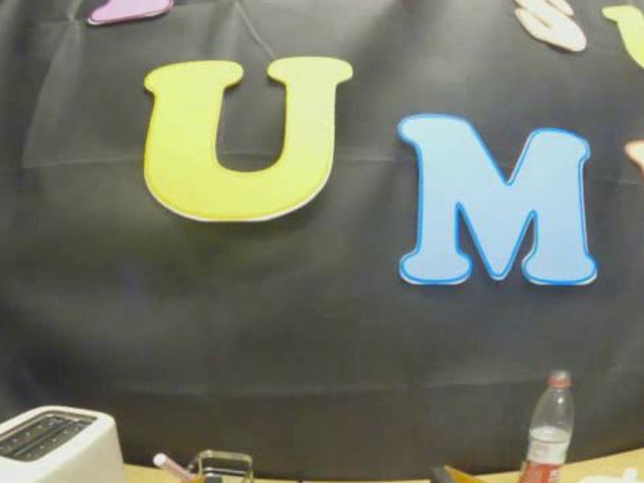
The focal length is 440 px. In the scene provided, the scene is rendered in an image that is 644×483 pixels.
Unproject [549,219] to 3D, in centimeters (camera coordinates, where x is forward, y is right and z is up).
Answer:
(68.7, 40.0, 5.4)

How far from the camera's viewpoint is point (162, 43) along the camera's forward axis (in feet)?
2.357

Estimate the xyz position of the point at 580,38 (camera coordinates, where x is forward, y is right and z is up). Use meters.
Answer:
(0.806, 0.623, 0.591)

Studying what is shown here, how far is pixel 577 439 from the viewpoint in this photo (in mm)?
612

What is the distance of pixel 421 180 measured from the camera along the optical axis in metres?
0.679

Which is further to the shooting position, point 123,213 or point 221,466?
point 123,213

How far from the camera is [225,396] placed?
618mm

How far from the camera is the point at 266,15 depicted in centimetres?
75.8

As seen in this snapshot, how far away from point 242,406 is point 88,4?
1.034 metres

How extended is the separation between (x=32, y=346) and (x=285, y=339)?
0.437 meters

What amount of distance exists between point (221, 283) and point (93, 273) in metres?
0.211

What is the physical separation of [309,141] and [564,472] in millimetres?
758

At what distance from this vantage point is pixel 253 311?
2.074 feet

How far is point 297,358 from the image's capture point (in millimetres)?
631

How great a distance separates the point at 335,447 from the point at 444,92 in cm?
72.9

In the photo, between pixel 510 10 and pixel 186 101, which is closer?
pixel 186 101

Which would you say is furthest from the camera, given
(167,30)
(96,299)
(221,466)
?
(167,30)

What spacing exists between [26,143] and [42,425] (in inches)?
21.89

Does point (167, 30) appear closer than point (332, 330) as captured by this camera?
No

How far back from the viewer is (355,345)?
2.098 ft

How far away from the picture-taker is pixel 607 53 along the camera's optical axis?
79.7 cm

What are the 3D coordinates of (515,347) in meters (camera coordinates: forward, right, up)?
(0.650, 0.328, -0.194)

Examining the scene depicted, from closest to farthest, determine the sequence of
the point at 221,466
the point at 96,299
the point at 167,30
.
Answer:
the point at 221,466, the point at 96,299, the point at 167,30
